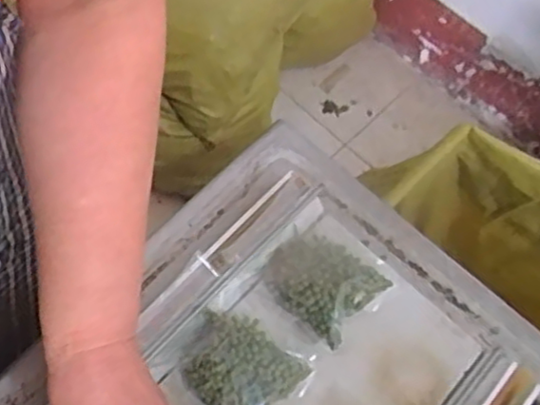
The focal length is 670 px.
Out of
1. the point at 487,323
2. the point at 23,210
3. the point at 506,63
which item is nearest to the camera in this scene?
the point at 23,210

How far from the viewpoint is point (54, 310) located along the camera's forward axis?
14.45 inches

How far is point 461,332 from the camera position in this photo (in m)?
0.597

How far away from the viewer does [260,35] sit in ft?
4.047

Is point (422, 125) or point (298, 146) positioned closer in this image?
point (298, 146)

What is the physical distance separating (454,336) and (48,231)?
36.8 cm

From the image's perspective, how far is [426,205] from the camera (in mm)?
990

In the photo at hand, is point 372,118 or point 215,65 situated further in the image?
point 372,118

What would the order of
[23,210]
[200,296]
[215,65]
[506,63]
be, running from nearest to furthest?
[23,210], [200,296], [215,65], [506,63]

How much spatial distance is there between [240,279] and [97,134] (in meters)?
0.223

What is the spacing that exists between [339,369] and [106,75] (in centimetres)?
30.8

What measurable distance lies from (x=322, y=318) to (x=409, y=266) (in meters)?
0.127

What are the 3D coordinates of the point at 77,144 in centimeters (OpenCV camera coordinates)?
(-10.5, -3.2, 35.5)

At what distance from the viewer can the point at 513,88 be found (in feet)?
5.959

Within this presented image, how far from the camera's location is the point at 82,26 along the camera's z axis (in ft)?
1.134

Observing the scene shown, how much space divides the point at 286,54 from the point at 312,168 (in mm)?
958

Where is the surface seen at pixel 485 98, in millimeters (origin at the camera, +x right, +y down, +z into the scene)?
(531, -264, 1878)

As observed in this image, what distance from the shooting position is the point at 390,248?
0.633 m

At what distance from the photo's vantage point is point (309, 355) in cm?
53.3

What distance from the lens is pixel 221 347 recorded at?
49.5 centimetres

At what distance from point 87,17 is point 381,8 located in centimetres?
167.6

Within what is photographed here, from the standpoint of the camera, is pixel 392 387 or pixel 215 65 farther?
pixel 215 65

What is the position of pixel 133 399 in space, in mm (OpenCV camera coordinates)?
(-80, 117, 384)
